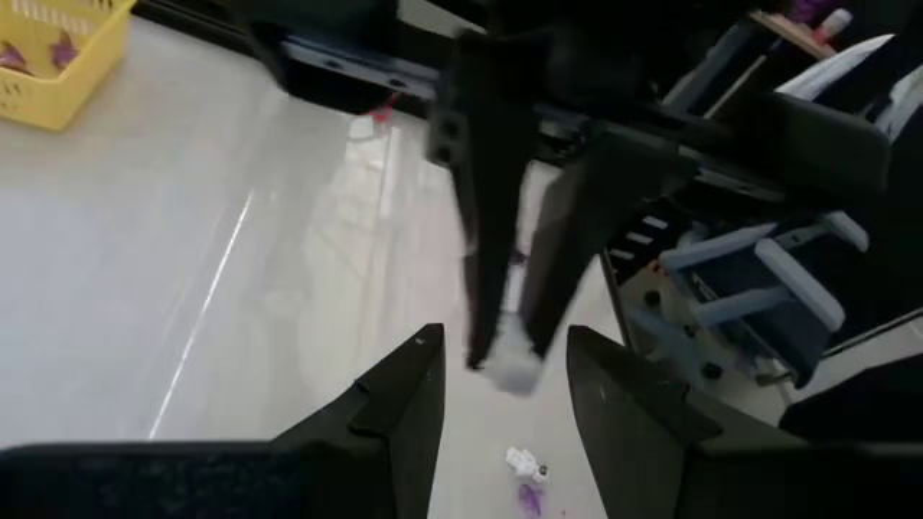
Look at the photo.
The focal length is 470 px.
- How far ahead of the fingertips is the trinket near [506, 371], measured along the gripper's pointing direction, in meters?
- 0.016 m
